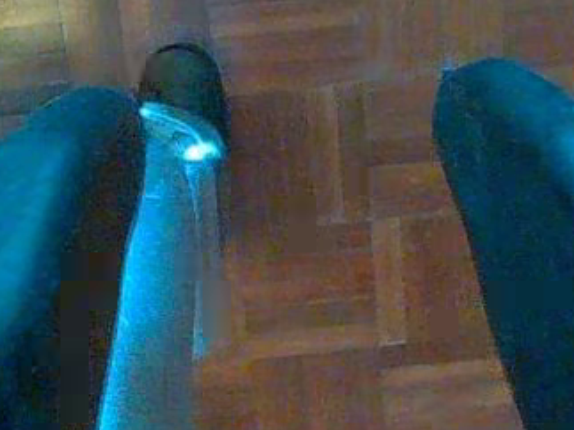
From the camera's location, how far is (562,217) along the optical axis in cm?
6.5

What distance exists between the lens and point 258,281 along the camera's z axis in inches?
27.89

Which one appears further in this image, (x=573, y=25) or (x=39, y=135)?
(x=573, y=25)

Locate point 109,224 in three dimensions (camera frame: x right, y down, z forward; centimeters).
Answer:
(-2.0, 0.1, 8.1)

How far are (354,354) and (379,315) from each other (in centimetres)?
4.9

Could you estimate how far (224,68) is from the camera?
0.638m

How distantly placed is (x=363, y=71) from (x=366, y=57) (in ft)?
0.043

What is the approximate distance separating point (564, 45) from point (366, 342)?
0.344 metres

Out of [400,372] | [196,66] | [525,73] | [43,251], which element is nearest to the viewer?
[43,251]

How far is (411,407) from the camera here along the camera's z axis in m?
0.764

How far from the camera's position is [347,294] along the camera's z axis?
28.26 inches

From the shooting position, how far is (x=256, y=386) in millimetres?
747

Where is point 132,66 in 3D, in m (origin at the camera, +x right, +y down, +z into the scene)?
(-0.139, -0.133, 0.631)

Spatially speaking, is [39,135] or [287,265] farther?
[287,265]

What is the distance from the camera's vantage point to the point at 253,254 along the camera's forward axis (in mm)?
699

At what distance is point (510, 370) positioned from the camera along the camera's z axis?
0.083m

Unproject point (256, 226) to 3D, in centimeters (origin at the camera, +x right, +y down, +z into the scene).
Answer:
(-3.0, 1.0, 68.9)

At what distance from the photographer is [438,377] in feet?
2.473

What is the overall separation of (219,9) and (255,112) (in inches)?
3.84

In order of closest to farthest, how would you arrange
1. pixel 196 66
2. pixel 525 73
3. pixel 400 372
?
pixel 525 73 < pixel 196 66 < pixel 400 372

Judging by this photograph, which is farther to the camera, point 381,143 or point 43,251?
point 381,143

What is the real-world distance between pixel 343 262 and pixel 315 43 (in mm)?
214

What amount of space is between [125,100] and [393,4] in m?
0.570
